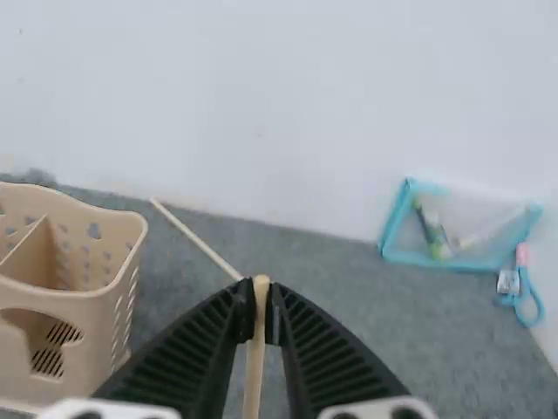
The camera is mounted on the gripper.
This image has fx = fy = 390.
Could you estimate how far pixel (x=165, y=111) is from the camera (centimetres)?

50.0 cm

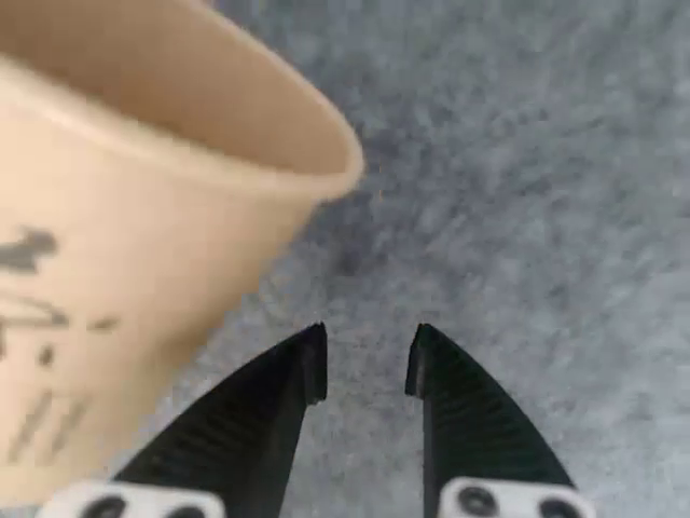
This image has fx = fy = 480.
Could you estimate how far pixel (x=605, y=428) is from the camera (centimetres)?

14.7 cm

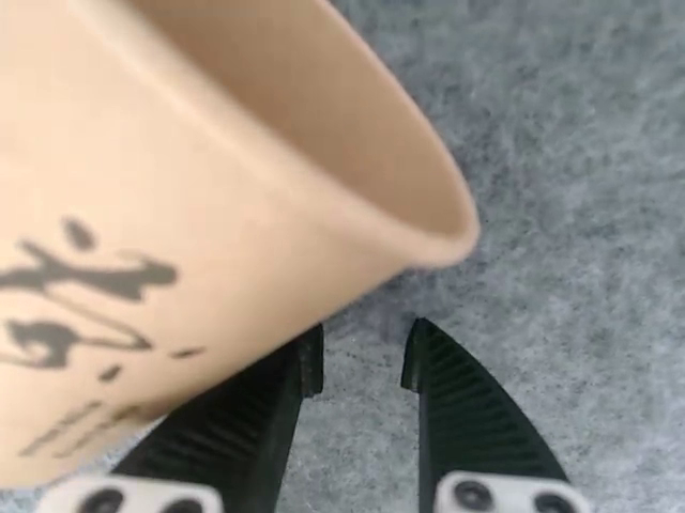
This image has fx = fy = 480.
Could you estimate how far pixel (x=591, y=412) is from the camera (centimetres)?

13.5 cm

